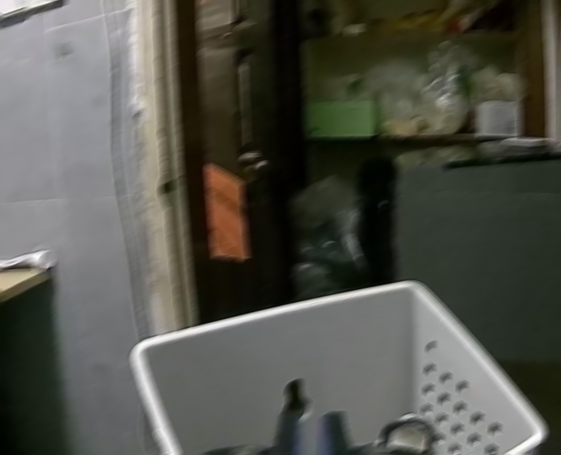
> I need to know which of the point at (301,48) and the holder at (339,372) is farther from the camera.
point at (301,48)
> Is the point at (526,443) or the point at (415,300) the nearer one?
point at (526,443)
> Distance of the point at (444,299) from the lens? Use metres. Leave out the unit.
1.148
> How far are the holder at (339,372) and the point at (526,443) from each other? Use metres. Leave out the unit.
0.080
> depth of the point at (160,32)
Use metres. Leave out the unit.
0.832
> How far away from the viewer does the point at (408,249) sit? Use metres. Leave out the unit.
1.148
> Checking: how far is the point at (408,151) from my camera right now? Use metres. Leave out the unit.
1.925
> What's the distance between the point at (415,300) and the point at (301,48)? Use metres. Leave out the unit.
1.817
